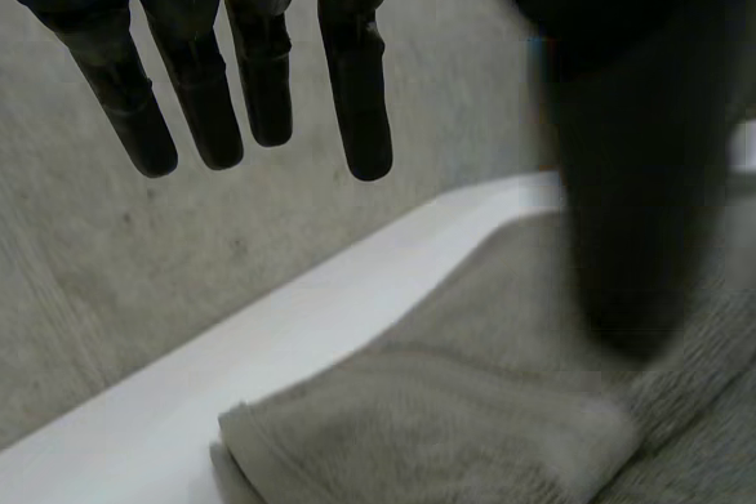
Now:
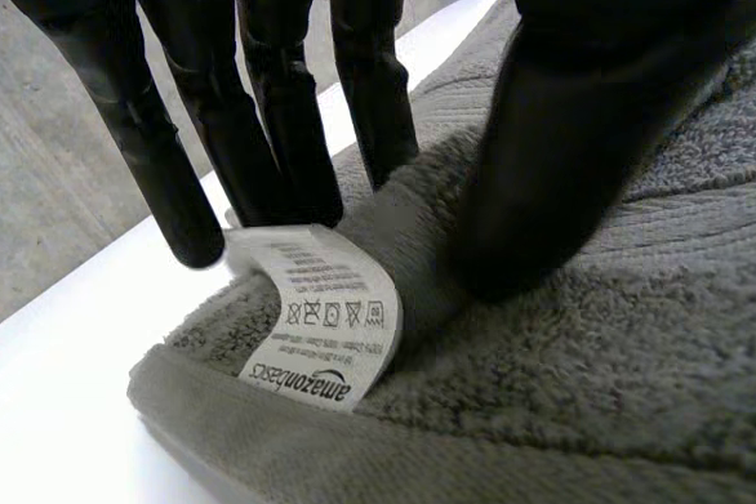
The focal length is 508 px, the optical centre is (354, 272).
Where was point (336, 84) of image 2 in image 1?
[339, 254]
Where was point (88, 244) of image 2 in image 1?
[82, 390]
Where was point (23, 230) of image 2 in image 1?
[24, 373]
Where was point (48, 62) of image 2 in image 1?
[85, 223]
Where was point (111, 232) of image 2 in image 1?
[106, 380]
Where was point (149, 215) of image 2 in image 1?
[145, 366]
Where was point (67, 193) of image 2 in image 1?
[74, 341]
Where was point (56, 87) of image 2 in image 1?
[87, 244]
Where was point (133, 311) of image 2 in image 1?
[115, 488]
